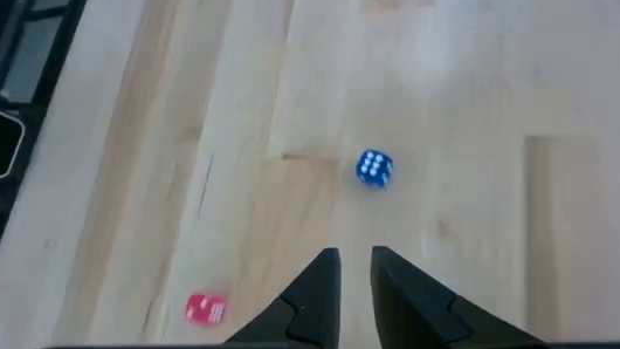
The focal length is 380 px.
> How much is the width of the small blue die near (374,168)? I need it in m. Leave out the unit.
0.018
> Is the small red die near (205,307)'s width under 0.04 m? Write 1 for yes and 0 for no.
1
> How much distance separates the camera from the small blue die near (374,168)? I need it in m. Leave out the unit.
0.180
